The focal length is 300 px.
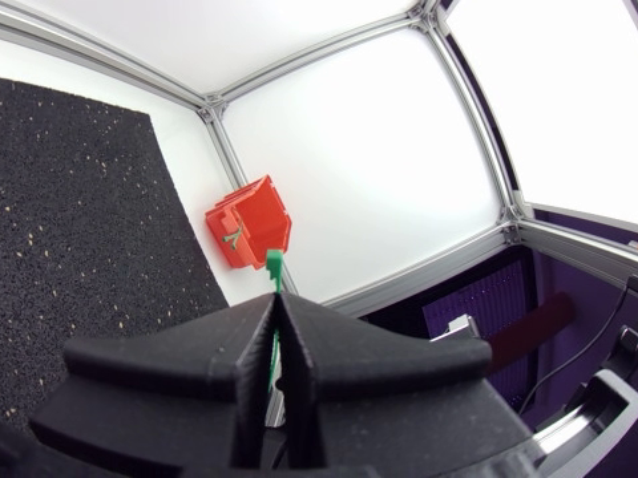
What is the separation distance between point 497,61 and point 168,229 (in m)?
0.838

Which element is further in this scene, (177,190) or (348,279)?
(348,279)

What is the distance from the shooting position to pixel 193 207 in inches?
21.90

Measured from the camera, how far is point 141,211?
1.203ft

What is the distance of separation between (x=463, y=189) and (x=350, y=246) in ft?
1.291

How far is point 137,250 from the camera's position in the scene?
13.12 inches

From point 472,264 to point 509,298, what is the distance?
88.70 inches

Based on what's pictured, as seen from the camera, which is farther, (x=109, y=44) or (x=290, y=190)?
(x=290, y=190)

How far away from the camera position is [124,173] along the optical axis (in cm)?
35.0

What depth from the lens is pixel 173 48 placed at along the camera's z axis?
0.475 metres

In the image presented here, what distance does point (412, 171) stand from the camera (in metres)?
0.841

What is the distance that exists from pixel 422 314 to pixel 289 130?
2112mm

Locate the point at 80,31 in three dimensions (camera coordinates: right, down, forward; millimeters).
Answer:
(-349, -314, 263)

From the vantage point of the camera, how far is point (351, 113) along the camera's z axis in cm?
81.3

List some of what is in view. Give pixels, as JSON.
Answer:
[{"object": "red box", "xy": [249, 227]}]

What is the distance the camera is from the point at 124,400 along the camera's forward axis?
3.4cm

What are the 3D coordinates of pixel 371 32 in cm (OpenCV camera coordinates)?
(17.8, -60.0, 73.1)
